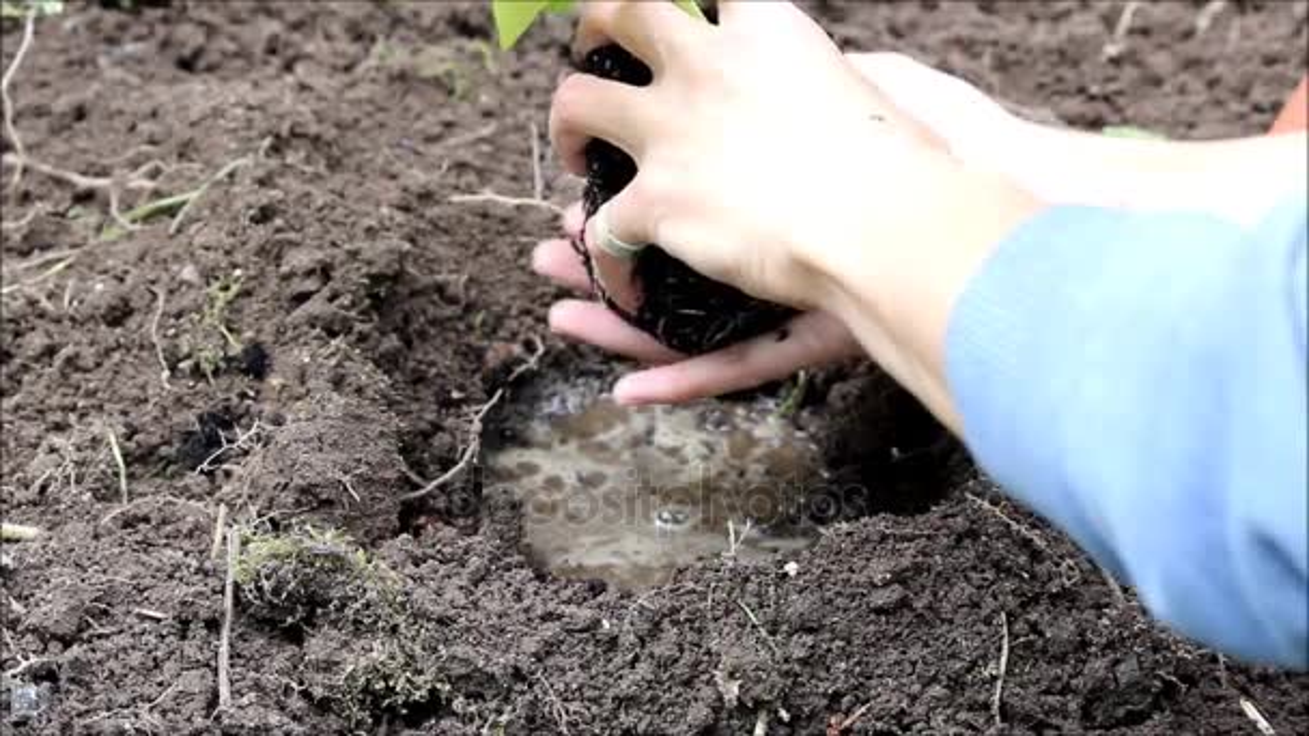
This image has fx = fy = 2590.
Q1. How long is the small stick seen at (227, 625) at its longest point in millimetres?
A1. Approx. 55 millimeters.

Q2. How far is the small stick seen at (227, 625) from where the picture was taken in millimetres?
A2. Approx. 803 millimeters.

